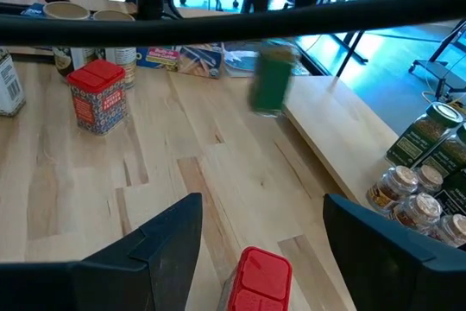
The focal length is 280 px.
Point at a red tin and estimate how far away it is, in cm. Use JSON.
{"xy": [261, 278], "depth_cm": 23.4}
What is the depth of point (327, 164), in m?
0.423
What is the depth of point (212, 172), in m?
0.406
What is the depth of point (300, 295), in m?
0.317
